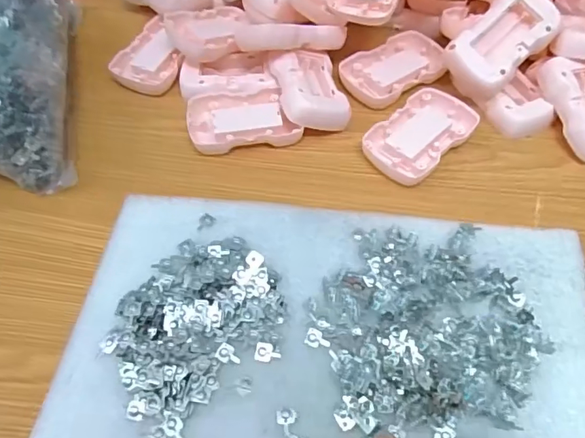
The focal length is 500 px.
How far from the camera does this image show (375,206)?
347 millimetres

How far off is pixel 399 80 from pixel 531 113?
0.105m

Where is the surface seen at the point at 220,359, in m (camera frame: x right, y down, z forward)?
(-0.041, 0.080, 0.284)

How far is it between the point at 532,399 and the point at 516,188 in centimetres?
15.7

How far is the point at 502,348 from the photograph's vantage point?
28.2 cm

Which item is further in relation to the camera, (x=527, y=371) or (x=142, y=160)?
(x=142, y=160)

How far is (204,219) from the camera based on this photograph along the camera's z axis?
0.342 metres

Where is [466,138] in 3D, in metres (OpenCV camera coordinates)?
(0.132, -0.061, 0.381)

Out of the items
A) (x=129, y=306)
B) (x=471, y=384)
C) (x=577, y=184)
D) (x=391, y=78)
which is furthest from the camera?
(x=391, y=78)

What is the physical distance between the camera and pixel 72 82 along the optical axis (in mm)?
430

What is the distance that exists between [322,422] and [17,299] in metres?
0.212

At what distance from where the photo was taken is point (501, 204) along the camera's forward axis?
1.168 feet

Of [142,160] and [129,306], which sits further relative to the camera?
[142,160]

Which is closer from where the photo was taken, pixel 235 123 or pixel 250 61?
pixel 235 123

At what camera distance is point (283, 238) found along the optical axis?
0.332 meters

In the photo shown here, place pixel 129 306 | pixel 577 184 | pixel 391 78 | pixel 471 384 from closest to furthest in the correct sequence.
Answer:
1. pixel 471 384
2. pixel 129 306
3. pixel 577 184
4. pixel 391 78

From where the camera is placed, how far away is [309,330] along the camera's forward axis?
11.54 inches

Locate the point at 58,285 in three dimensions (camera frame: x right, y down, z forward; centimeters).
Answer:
(-15.8, 4.5, 33.9)

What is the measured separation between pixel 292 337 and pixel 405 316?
0.219ft

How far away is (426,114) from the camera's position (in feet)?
1.274

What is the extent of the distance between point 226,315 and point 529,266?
0.193 metres

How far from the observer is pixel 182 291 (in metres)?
0.306

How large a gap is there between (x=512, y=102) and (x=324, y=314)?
0.229m
